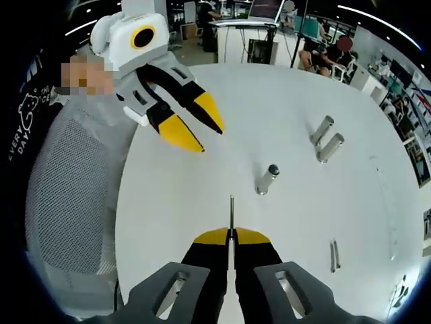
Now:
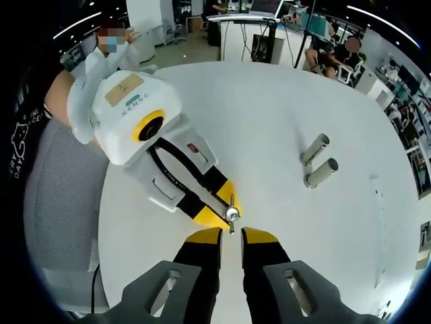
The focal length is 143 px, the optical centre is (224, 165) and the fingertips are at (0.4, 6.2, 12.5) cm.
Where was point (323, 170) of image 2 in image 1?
[332, 144]
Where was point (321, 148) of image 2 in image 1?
[328, 127]
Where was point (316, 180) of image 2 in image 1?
[326, 155]
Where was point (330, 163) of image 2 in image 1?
[338, 136]
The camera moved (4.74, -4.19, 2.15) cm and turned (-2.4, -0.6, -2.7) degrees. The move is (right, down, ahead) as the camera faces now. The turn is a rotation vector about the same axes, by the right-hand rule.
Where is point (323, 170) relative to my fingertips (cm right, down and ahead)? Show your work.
In image 1: (332, 144)
Lens distortion: too large to triangulate
Estimated depth ~ 15.9 cm
Right of the camera ~ 13.4 cm
Down from the camera ~ 0.7 cm
Offset = (right, down, depth) - fingertips = (13.4, 0.7, 15.9) - (0.4, 6.2, 12.5) = (13.0, -5.5, 3.4) cm
Between the fingers? no
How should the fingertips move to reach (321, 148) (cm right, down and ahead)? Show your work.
In image 1: (328, 127)
Lens distortion: too large to triangulate
Estimated depth ~ 17.1 cm
Right of the camera ~ 14.0 cm
Down from the camera ~ -2.4 cm
Offset = (right, down, depth) - fingertips = (14.0, -2.4, 17.1) - (0.4, 6.2, 12.5) = (13.6, -8.6, 4.6) cm
Between the fingers? no
